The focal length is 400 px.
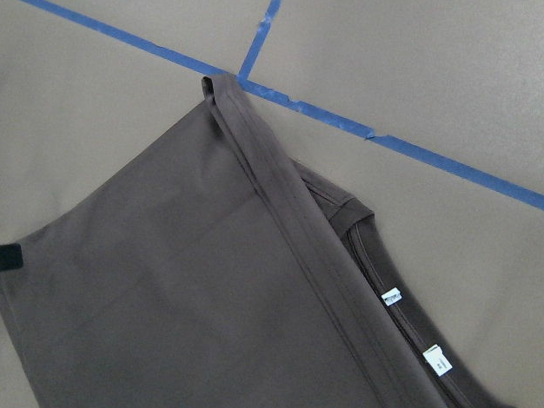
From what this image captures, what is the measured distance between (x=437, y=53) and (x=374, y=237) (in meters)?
0.15

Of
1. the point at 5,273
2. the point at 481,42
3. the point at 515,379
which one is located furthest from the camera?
the point at 5,273

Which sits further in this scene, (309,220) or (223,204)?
(223,204)

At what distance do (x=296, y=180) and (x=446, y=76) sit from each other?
142 millimetres

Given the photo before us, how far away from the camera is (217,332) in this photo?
336 mm

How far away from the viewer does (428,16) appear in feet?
1.06

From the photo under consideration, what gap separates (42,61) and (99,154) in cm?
12.8

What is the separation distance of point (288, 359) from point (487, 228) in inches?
7.12

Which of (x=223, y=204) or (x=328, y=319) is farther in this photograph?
(x=223, y=204)

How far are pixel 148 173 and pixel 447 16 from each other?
28.5 cm

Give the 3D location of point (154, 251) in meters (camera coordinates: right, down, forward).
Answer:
(-0.105, 0.042, 0.359)

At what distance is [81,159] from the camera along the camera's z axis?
1.280ft

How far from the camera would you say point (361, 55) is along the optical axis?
33.2 cm

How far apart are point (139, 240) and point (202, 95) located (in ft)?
0.47

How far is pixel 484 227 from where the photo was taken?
11.65 inches

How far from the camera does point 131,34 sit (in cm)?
38.9

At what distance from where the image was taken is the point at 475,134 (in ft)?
1.00

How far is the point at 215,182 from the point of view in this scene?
35.2 cm

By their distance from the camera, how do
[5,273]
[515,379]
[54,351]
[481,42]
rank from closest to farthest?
1. [515,379]
2. [481,42]
3. [54,351]
4. [5,273]

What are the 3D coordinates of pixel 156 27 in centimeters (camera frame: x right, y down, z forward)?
(-11.0, -16.9, 38.4)

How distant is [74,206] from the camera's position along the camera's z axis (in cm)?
38.7

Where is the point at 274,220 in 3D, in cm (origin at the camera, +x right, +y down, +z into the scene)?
(0.2, 1.4, 33.4)

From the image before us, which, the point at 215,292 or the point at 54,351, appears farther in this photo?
the point at 54,351
